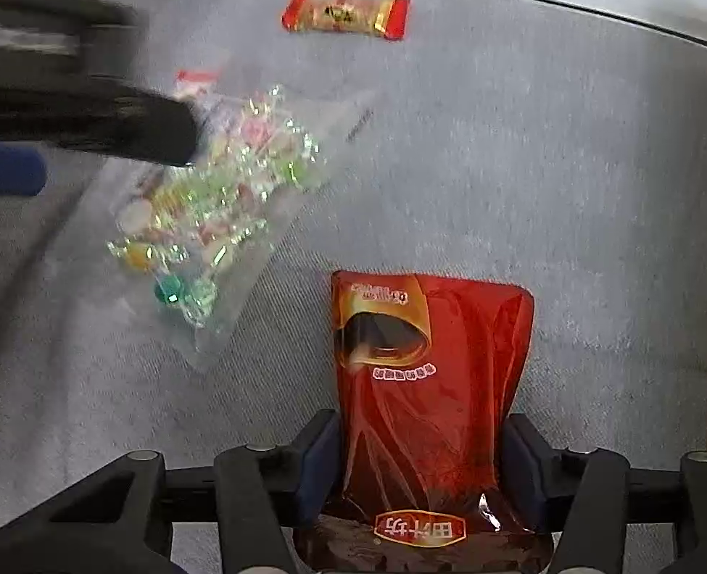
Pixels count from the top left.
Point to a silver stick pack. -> Not in view.
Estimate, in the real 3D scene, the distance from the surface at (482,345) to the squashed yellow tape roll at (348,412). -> Not found.
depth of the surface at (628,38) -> 245mm.
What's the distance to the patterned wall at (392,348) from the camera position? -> Not in frame.
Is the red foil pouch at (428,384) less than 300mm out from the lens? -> Yes.
